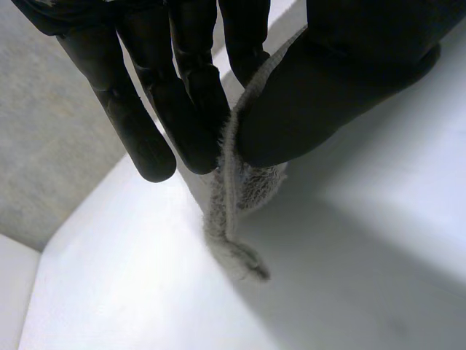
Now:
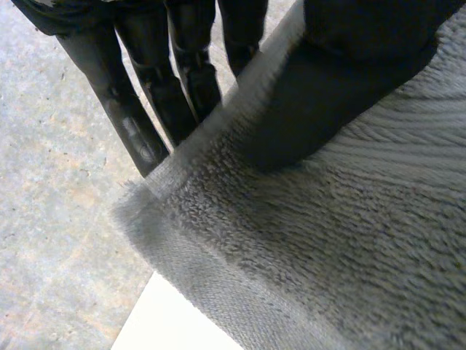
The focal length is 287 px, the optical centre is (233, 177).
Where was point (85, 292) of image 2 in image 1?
[48, 180]
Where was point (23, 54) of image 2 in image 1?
out of view
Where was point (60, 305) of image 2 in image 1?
[26, 186]
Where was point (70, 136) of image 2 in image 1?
[55, 58]
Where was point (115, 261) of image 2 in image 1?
[75, 163]
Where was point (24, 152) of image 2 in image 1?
[14, 61]
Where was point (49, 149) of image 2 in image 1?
[36, 64]
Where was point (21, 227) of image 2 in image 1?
[3, 119]
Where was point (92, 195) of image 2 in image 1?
[65, 108]
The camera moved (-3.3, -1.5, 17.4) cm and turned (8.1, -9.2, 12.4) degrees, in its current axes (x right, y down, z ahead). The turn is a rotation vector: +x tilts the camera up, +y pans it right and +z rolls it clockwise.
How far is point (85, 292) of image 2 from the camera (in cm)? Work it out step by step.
Same point in image 1: (48, 180)
Lens distortion: small
Without the rotation = (48, 180) rotated by (-8.1, 9.2, -12.4) degrees = (113, 251)
Shift in y = 251 - 292 = -41 px
Pixels from centre = 251 - 177 = 74 px
Depth = (focal length × move down - pixels from centre × move ahead) / shift = (287 × (-1.5) - 74 × 17.4) / (-41) = (-430.5 - 1287.6) / (-41) = -1718.1 / (-41) = 41.9 cm
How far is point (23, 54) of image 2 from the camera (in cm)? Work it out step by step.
Same point in image 1: out of view, so can't triangulate
Estimated depth ≈ 38.8 cm
